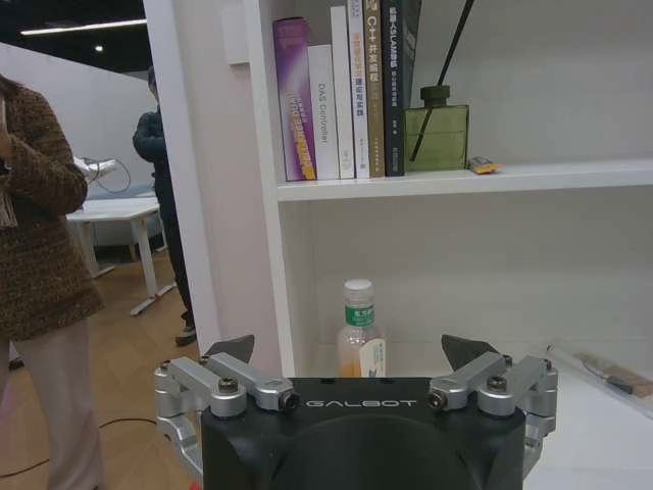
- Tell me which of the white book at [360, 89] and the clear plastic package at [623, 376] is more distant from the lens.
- the clear plastic package
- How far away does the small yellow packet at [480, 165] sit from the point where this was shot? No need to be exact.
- around 523 millimeters
